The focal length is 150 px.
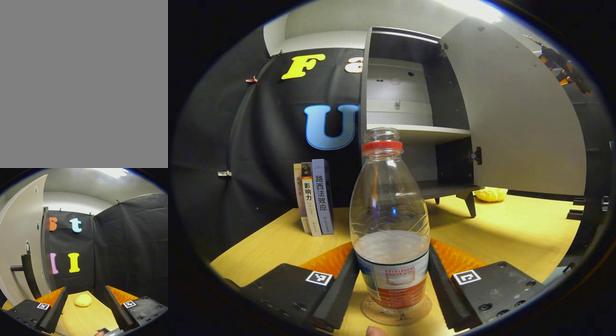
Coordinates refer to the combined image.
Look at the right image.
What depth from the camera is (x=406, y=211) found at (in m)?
0.092

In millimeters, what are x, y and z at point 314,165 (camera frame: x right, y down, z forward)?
(-219, -9, 382)

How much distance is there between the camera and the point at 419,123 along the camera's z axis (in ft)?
2.273

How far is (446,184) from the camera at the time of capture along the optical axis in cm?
52.5

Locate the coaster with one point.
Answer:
(397, 315)

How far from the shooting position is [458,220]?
1.471ft

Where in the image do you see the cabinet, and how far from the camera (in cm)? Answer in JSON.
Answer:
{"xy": [411, 116], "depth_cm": 68.3}

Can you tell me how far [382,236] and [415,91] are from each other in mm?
812

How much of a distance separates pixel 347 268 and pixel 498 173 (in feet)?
1.407

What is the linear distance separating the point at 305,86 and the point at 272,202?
822mm

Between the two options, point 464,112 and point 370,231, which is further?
point 464,112

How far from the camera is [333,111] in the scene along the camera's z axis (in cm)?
76.2

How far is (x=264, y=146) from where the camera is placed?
0.612 m

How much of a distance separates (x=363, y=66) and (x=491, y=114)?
41.2cm

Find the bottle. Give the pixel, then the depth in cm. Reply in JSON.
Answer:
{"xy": [389, 224], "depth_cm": 8.9}

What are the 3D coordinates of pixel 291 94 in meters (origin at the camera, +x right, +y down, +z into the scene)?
(-0.622, -0.518, 0.664)

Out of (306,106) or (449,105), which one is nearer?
(449,105)

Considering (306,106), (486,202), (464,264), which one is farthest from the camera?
(306,106)

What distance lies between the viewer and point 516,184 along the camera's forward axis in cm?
28.2

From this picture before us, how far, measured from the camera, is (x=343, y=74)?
2.601ft
